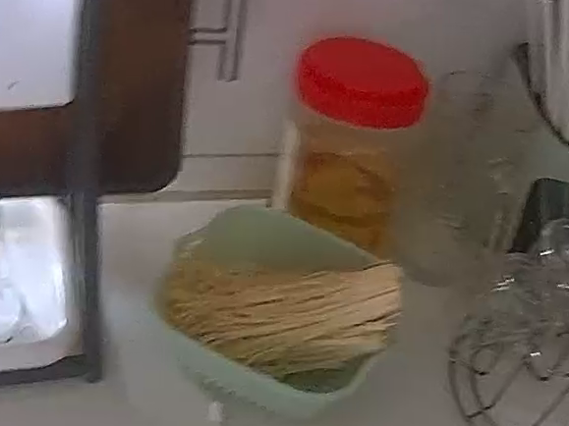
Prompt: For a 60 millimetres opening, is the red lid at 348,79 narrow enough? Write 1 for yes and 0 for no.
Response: 0

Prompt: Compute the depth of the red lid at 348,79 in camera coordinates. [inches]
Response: 18.1 inches.

